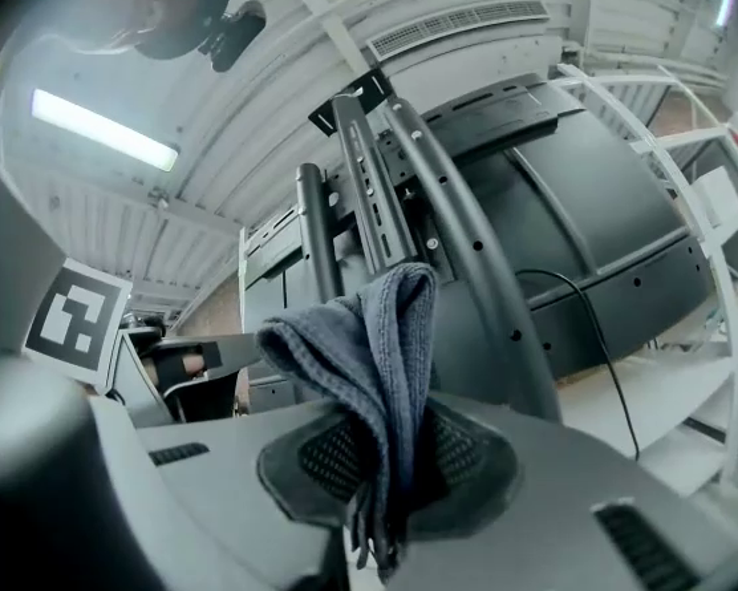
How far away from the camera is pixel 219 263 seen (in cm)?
261.3

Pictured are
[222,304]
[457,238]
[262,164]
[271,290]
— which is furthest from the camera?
[222,304]

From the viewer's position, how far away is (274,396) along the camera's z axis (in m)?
0.451

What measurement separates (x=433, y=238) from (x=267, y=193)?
2305 mm

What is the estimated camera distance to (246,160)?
5.012ft

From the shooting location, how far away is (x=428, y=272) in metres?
0.087

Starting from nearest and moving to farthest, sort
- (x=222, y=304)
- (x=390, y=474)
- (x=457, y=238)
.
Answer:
(x=390, y=474), (x=457, y=238), (x=222, y=304)

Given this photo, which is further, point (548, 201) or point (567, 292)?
point (548, 201)

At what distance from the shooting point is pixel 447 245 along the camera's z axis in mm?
281

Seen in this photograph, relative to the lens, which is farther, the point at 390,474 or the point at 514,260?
the point at 514,260

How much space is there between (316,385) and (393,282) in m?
0.056

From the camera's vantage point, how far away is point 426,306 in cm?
9.0

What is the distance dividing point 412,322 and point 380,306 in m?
0.016

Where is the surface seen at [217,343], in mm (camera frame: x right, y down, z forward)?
(-113, 35, 131)

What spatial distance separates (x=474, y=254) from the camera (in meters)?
0.177

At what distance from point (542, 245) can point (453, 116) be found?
0.260m

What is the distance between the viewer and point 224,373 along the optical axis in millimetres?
131

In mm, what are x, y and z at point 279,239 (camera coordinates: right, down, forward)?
(-209, -128, 445)

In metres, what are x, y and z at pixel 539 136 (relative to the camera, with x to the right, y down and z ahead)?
(0.251, -0.246, 0.191)

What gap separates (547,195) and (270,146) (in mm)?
2058

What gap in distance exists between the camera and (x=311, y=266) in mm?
291

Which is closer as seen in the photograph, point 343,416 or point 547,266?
point 343,416

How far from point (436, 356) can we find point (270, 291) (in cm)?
51.6
